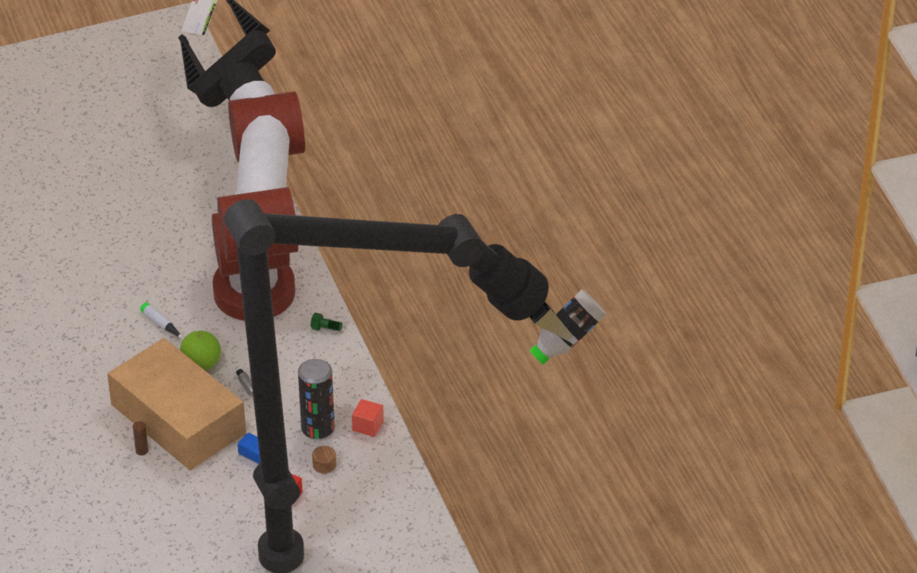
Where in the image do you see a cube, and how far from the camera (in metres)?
(367, 417), 4.632 metres

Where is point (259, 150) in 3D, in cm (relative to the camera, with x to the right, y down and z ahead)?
(-31.9, -21.9, 474.9)

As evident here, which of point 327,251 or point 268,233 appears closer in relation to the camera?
point 268,233

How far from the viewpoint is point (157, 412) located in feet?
15.074

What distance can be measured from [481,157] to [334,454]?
1746mm

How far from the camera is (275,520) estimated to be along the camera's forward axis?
4388 millimetres

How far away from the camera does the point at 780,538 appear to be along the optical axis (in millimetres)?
5475

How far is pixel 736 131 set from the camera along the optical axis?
20.659ft

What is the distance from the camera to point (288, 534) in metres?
4.419

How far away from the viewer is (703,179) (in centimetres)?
618.8

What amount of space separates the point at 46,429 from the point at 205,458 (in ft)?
0.865

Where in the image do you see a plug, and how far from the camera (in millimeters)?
[245,381], 4720 millimeters

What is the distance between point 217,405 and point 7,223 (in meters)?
0.634

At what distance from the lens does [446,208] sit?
6.127 m

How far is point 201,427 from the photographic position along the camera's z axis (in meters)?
4.571

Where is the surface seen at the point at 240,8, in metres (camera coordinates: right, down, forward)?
(-0.368, -0.470, 5.002)

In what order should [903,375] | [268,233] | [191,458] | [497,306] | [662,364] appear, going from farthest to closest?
[662,364] > [903,375] > [191,458] > [497,306] > [268,233]

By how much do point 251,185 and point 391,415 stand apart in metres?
0.425

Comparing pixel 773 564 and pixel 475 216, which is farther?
pixel 475 216
